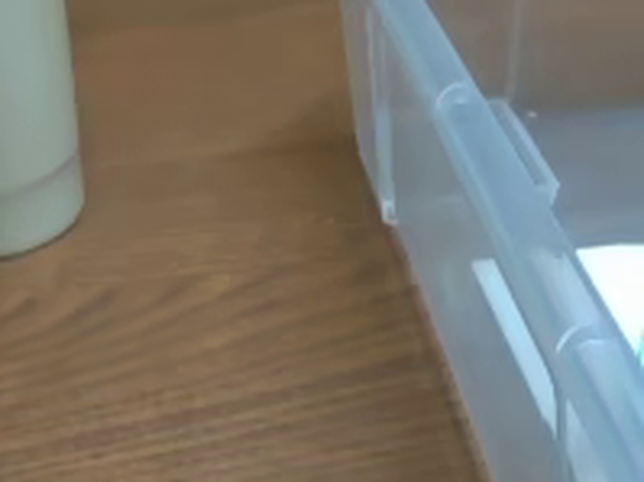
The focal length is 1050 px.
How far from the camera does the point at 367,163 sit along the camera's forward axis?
1.457 feet

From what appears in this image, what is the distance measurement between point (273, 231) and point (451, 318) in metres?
0.110

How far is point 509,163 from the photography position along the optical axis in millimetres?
207

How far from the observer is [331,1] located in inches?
24.15

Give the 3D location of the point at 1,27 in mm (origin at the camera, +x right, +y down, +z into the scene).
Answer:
(-113, -75, 356)

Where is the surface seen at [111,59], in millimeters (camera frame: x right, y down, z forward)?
(-116, -99, 563)

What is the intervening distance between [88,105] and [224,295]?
0.175m

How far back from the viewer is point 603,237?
16.09 inches

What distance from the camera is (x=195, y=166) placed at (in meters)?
0.469

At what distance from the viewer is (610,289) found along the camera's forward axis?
0.382m

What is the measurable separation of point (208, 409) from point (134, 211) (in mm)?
124

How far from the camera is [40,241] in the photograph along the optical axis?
42.0cm

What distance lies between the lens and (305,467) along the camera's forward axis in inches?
12.82

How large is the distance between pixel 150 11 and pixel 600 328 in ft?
1.581

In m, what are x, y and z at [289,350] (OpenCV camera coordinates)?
(-0.012, 0.037, 0.368)

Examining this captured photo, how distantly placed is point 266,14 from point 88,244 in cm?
23.2

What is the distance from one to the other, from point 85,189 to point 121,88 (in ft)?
0.322

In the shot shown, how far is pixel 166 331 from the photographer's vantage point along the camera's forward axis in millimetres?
377
